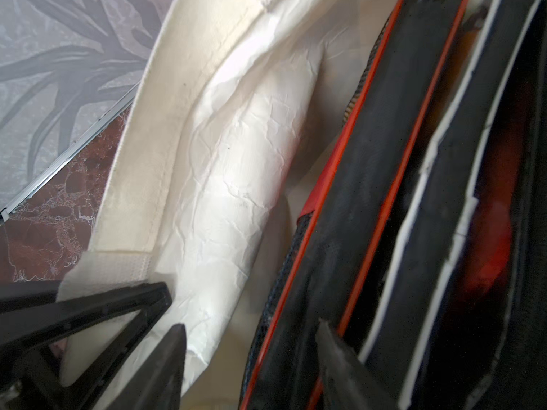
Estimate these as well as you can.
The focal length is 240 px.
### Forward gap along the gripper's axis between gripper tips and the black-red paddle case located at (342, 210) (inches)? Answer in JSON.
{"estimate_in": 1.0}

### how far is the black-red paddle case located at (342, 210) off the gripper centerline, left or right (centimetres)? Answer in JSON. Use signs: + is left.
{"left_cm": -3.8}

